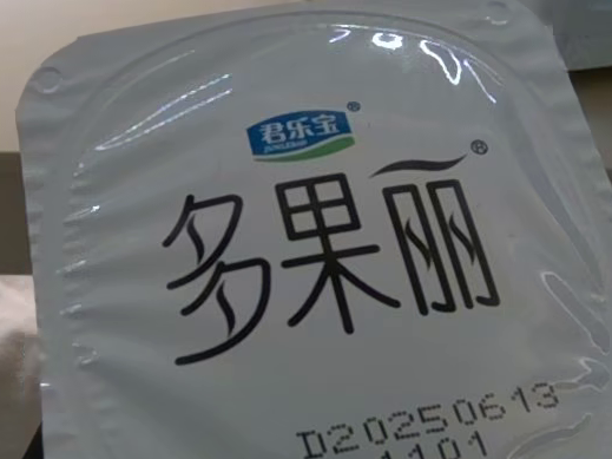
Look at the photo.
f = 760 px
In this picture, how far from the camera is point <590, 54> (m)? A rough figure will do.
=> 0.47 m, roughly.
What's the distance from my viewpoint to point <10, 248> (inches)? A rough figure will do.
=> Roughly 18 in.
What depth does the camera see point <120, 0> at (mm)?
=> Its depth is about 566 mm.
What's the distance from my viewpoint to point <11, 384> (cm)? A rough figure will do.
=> Approximately 71 cm.
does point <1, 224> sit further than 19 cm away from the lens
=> Yep
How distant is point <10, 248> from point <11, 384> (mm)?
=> ~303 mm
